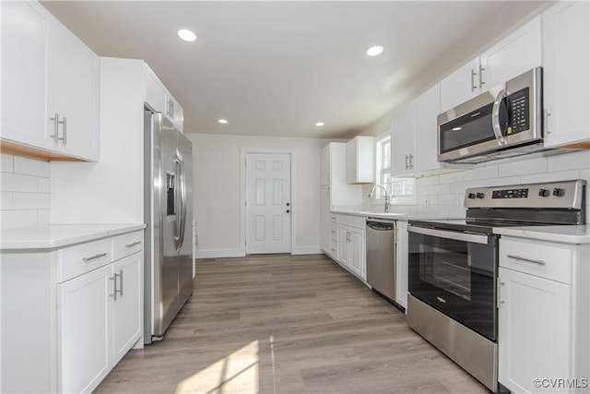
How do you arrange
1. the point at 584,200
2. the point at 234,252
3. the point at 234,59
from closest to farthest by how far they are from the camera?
the point at 584,200
the point at 234,59
the point at 234,252

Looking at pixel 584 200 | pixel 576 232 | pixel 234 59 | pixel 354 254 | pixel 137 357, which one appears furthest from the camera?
pixel 354 254

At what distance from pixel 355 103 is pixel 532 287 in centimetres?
283

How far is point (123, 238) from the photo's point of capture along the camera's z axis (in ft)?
5.37

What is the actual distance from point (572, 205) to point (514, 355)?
89 centimetres

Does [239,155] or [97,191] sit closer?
[97,191]

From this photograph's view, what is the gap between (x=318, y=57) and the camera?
2326mm

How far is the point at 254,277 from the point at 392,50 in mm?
3139

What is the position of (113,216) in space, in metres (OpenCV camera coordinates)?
(-1.30, 0.14, 1.84)

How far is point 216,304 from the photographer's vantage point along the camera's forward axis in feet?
8.78

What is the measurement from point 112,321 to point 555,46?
290 cm

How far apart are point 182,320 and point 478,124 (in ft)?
9.38

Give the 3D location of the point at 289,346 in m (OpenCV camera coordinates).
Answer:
(-0.04, 1.11, 1.90)

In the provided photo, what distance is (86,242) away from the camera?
1299 mm

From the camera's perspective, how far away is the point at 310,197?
5293 mm

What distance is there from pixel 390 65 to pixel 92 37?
8.44 ft

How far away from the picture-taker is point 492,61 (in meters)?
1.74

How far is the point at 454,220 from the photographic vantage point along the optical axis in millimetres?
1888

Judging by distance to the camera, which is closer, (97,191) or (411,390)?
(411,390)

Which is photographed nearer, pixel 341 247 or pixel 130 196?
pixel 130 196

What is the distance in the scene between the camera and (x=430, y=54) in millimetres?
2281

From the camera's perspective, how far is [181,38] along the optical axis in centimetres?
204

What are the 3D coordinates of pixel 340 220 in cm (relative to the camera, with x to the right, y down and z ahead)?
(71, 38, 400)
